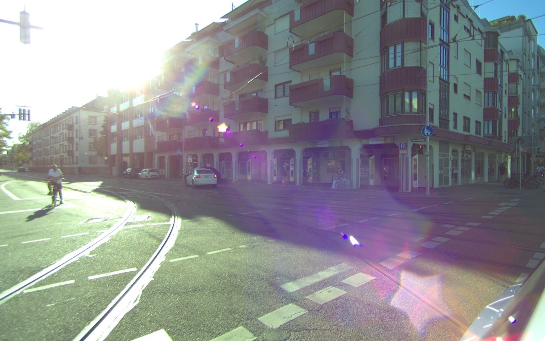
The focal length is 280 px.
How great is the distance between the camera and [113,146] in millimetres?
52684

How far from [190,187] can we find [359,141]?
1325 centimetres

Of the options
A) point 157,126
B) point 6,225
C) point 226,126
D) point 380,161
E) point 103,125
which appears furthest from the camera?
point 103,125

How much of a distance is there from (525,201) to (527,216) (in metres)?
4.50

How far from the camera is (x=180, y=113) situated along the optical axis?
35.6 m

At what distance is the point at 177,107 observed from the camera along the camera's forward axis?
119 ft

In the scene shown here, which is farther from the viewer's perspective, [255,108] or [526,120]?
[526,120]

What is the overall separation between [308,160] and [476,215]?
18.3 meters

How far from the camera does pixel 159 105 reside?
118ft

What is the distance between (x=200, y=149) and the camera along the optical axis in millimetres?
31943

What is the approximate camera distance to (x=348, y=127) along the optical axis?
18.9m

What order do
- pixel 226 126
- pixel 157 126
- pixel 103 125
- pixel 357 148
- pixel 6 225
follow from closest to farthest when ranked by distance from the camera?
pixel 6 225, pixel 357 148, pixel 226 126, pixel 157 126, pixel 103 125

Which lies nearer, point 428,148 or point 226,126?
point 428,148

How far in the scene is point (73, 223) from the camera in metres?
8.12

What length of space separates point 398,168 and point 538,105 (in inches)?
1794

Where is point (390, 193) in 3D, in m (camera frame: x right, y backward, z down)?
(7.18, -16.62, 1.46)

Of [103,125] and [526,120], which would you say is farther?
[103,125]

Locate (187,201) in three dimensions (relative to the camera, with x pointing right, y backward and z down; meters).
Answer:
(-3.72, -12.89, 1.52)

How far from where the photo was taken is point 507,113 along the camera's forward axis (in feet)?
110

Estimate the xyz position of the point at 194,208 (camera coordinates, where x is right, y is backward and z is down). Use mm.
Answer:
(-2822, -10649, 1489)

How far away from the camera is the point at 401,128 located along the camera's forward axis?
16.3 m

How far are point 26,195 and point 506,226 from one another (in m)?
24.3

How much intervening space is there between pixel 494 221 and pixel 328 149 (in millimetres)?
17441
